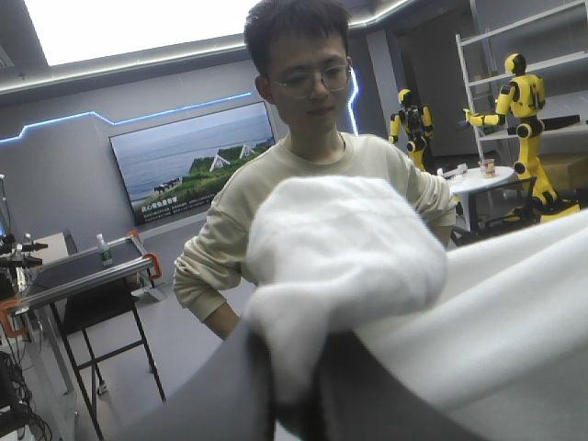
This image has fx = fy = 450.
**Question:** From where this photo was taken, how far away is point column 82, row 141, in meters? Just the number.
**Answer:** 4.431

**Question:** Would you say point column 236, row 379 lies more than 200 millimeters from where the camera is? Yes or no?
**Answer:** No.

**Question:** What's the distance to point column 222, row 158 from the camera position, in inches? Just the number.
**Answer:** 188.5

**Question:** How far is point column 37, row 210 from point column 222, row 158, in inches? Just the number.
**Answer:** 72.4

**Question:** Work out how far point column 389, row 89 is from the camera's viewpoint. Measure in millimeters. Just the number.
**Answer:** 5213

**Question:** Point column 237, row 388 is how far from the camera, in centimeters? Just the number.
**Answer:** 7.2

